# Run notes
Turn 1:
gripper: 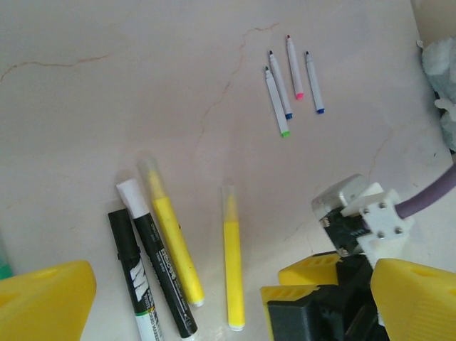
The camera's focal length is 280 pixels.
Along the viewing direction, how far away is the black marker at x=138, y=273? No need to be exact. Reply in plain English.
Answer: I'd estimate 8 inches.
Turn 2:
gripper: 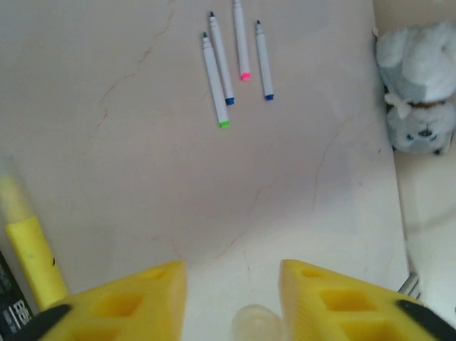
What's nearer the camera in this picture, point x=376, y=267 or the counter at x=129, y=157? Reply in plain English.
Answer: The closer one is the counter at x=129, y=157.
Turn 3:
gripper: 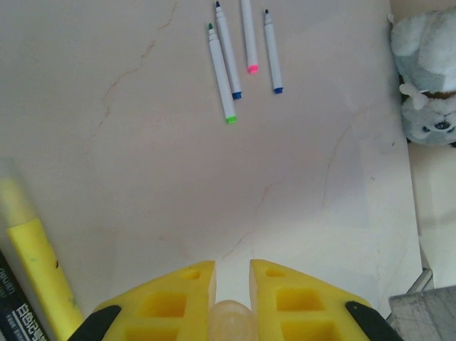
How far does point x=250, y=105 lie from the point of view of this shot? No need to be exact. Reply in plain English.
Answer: I'd say 11 inches.
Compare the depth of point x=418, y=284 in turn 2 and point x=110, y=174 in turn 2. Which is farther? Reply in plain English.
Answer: The more distant is point x=418, y=284 in turn 2.
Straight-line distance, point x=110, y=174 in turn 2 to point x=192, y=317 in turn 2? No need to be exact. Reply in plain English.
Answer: ~5 inches
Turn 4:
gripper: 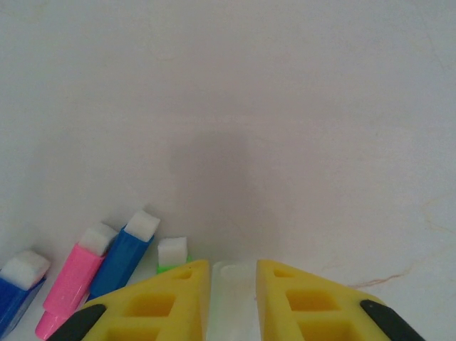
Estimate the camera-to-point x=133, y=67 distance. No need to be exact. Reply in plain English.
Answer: The camera is 4 inches from point x=133, y=67.
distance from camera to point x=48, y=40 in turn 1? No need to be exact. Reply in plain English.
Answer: I'd estimate 9 inches.
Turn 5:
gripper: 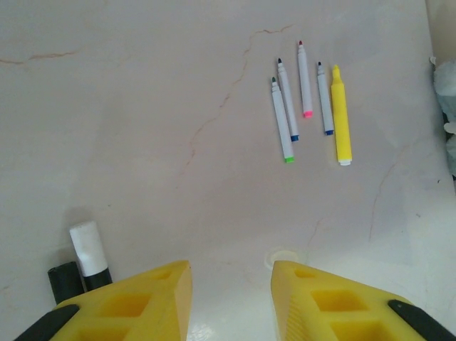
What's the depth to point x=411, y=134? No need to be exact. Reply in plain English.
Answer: Estimated at 18 inches.
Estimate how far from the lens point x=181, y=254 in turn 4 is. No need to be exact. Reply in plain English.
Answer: 4 inches from the camera.
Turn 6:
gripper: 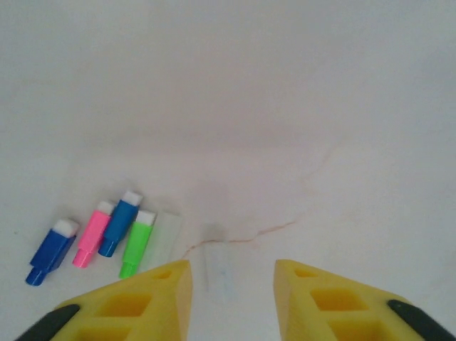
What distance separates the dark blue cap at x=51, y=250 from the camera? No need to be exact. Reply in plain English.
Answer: The depth is 6 inches.
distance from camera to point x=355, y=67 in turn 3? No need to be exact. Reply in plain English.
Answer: It's 16 inches away.
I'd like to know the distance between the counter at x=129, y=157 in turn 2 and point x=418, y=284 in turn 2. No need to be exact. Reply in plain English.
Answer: About 27 inches, straight-line.
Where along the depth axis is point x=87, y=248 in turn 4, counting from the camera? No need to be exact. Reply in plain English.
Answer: Somewhere near 4 inches.
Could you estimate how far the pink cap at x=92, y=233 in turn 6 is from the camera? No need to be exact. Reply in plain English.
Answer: 7 inches.
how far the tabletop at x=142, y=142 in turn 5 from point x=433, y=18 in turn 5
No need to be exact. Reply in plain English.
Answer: It comes to 26 inches.
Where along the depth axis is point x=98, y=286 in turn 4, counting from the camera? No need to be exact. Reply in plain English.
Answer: The camera is 4 inches from point x=98, y=286 in turn 4.
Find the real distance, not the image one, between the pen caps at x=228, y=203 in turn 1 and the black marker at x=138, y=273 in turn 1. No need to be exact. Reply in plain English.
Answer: Estimated: 4 inches.
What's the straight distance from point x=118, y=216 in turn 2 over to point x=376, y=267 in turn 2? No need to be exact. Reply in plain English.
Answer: About 18 inches apart.
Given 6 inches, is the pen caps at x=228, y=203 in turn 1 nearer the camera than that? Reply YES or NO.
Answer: NO
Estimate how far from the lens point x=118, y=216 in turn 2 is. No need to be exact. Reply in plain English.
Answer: Depth: 8 inches.
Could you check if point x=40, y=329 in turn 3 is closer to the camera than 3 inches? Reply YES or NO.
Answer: NO
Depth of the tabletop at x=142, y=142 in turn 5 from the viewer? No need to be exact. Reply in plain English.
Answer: Approximately 8 inches.
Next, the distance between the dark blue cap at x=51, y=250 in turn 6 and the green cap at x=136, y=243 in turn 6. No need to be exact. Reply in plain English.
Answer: About 2 inches, straight-line.
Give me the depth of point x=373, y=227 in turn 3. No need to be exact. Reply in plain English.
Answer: I'd say 17 inches.
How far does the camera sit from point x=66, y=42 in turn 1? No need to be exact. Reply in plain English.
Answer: 9 inches.
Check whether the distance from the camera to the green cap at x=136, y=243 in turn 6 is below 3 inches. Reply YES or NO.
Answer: NO
